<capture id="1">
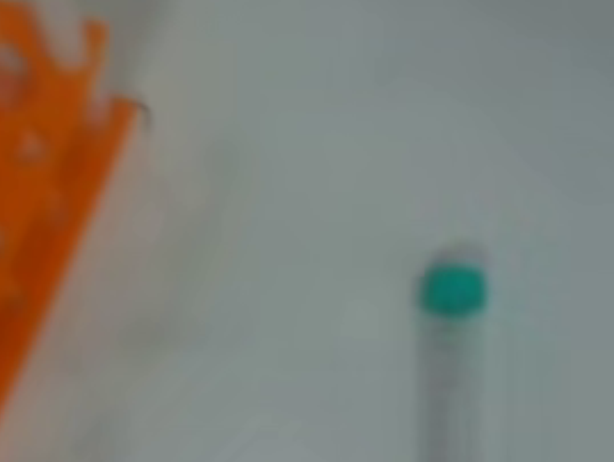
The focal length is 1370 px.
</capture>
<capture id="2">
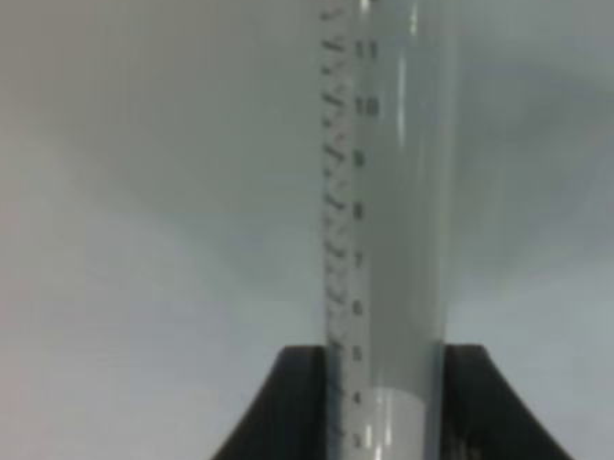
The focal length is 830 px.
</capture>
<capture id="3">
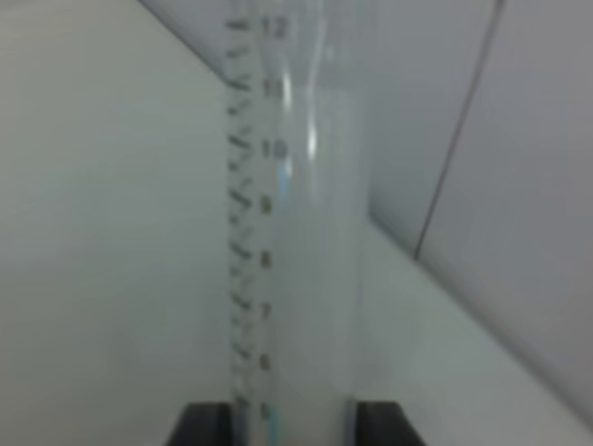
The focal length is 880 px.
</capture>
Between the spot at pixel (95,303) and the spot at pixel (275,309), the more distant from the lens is the spot at pixel (95,303).
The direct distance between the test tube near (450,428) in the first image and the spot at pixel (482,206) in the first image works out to eight centimetres.
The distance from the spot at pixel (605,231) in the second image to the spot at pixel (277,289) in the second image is six centimetres.
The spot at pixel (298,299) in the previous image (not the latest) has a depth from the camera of sixteen centimetres.
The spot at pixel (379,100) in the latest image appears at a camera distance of sixty-two centimetres.
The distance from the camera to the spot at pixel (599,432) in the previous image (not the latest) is sixteen centimetres.
